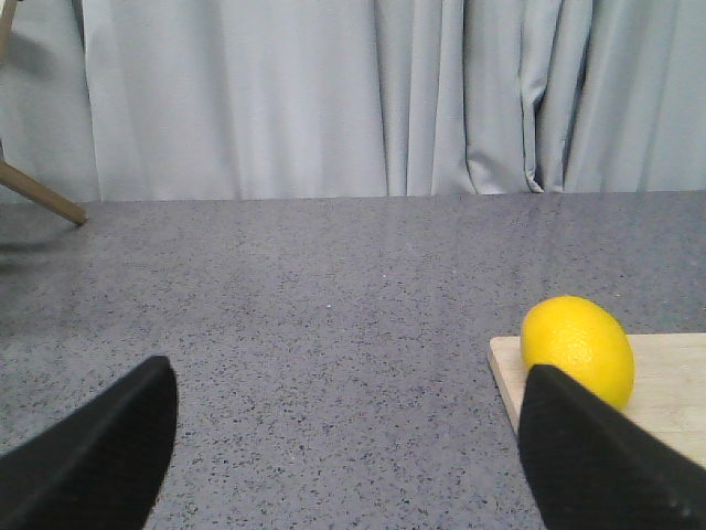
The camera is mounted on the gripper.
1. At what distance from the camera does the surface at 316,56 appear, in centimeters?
Roughly 64.5 cm.
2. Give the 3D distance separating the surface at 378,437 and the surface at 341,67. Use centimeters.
Roughly 44.3 cm.
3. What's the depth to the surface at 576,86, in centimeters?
Roughly 65.5 cm.
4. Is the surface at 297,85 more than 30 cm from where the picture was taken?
Yes.
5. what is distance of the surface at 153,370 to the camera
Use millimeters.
Roughly 102 mm.
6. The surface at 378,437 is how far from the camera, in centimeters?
Roughly 36.6 cm.
